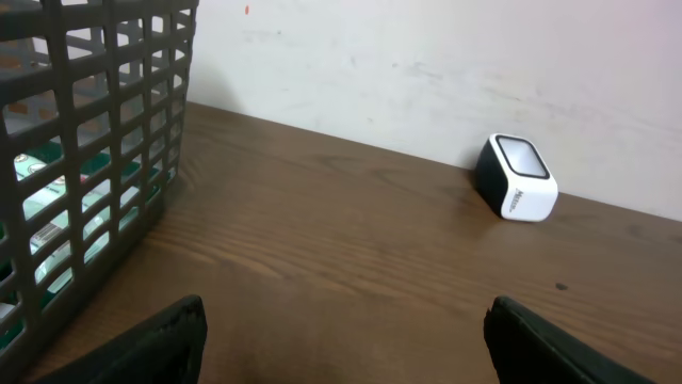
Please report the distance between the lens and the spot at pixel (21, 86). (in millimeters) 136 mm.
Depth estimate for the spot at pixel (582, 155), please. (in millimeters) 601 mm.
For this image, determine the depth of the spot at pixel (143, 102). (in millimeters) 237 mm.
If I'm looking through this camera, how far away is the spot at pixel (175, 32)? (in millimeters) 254 mm.
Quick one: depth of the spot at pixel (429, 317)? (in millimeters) 317 mm.
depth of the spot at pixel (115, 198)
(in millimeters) 245 mm.
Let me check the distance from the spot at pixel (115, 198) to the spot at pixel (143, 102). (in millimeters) 71 mm.
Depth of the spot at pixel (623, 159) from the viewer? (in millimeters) 598 mm.
